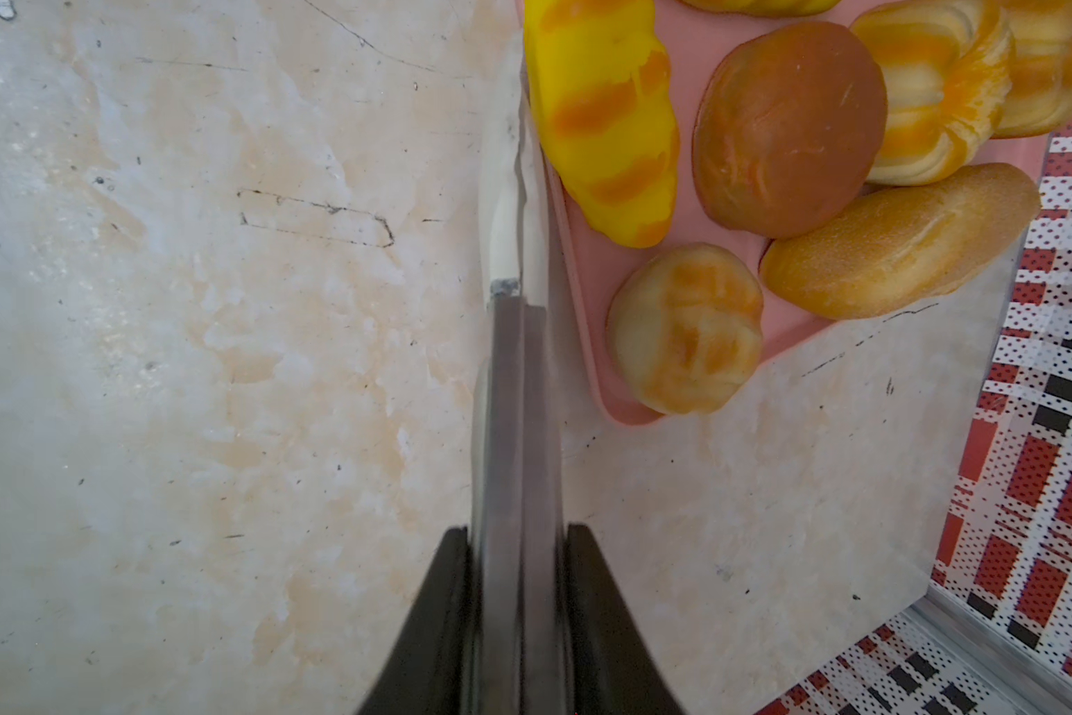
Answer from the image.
Q1. If a horizontal line sweeps up the photo from its bottom edge, which would it touch first, the small bun at (687, 308) or the brown bun at (793, 111)?
A1. the small bun

Q2. To centre the brown bun at (793, 111), which direction would be productive to pan, right or left?
A2. right

